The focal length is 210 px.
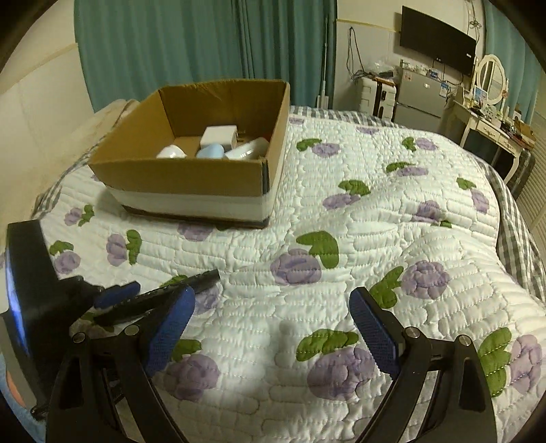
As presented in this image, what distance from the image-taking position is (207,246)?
8.91 inches

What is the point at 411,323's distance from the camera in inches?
4.47

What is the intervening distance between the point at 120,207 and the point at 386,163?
410 millimetres

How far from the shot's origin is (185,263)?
222 millimetres

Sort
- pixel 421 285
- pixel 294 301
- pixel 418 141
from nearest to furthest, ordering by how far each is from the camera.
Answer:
1. pixel 421 285
2. pixel 294 301
3. pixel 418 141

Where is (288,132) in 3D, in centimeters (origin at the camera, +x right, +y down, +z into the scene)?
(2.8, -16.6, 33.7)

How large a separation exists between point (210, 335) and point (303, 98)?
7.170ft

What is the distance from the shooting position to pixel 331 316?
6.43 inches

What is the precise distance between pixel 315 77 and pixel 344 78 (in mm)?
289

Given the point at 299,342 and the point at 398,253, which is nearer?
the point at 299,342

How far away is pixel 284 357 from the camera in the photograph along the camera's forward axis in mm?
144

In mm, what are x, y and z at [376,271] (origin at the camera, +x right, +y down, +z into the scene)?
(100, 41, 183)

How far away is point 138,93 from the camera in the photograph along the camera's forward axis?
0.853 meters

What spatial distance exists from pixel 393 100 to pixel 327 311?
5.351ft

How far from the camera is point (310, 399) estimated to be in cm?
10.9

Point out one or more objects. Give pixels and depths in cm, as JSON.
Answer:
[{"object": "cardboard box", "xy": [191, 177], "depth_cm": 17.4}, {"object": "quilted bedspread", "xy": [392, 218], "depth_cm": 19.5}]

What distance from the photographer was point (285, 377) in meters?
0.130

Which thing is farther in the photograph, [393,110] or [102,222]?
[393,110]
